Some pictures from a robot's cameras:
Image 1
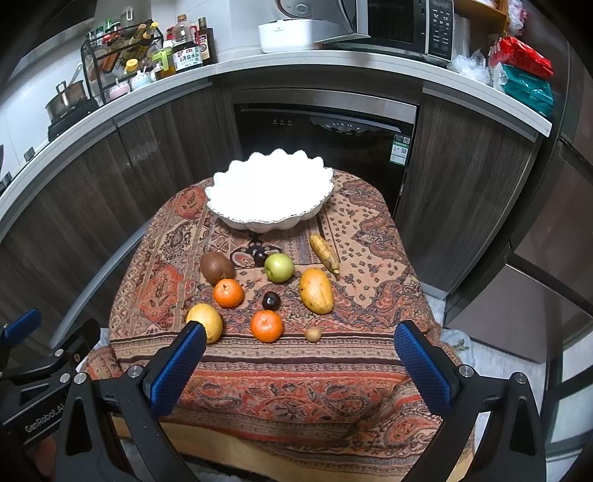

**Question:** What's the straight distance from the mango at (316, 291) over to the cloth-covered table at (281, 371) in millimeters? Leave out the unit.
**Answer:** 127

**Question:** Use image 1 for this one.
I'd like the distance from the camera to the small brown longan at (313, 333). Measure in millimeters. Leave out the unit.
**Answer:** 303

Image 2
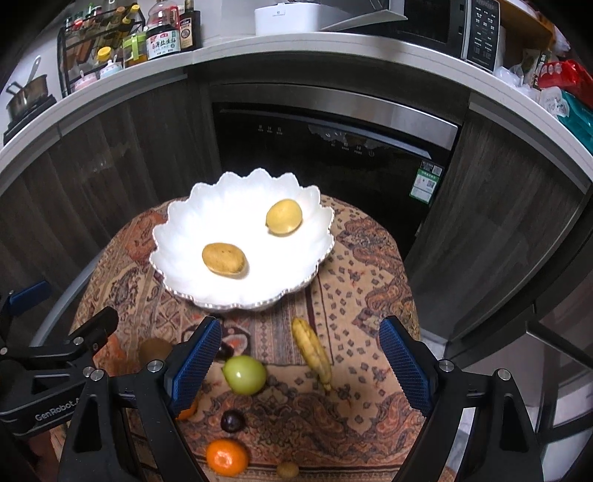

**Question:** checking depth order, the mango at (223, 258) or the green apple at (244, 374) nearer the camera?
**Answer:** green apple

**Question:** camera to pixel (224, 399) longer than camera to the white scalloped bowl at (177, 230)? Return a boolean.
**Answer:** false

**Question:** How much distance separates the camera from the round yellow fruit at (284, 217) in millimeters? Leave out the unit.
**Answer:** 359

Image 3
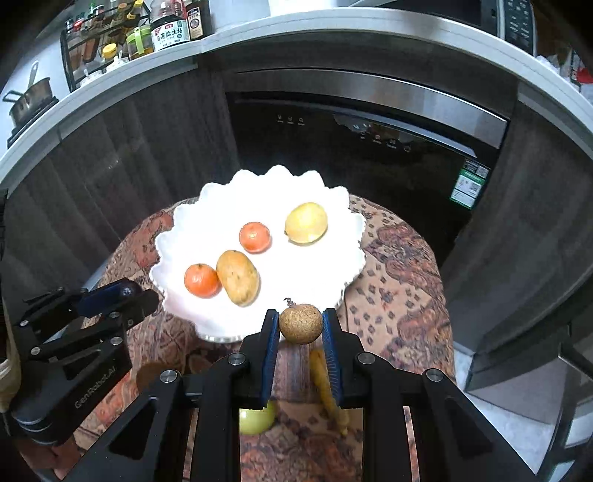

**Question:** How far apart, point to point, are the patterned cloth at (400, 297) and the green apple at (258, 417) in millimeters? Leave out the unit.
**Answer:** 224

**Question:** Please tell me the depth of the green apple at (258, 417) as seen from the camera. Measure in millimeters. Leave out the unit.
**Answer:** 173

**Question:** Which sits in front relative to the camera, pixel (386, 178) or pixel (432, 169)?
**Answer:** pixel (432, 169)

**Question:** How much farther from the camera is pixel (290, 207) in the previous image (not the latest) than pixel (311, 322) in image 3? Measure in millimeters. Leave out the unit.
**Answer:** 255

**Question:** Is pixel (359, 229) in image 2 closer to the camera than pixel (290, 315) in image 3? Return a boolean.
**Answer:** false

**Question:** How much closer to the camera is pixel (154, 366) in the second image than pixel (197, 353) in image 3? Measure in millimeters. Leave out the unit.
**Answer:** 181

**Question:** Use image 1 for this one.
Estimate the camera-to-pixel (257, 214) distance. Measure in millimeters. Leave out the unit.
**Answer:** 493

